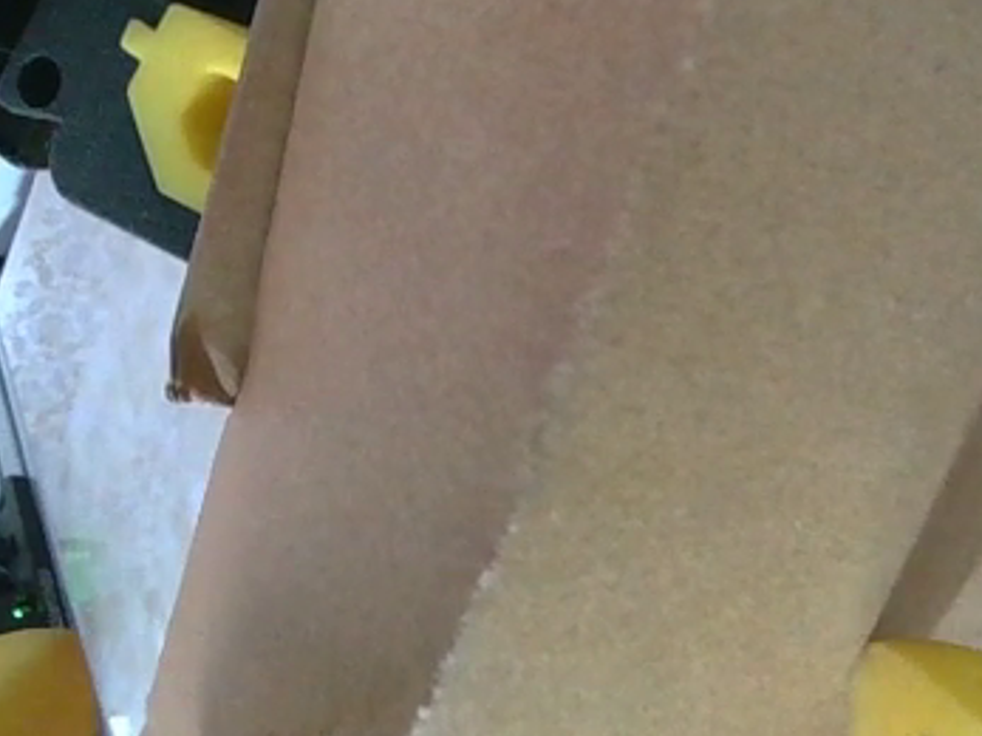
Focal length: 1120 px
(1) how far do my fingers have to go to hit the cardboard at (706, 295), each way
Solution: 0.013 metres to the right; 0.043 metres up; 0.011 metres back
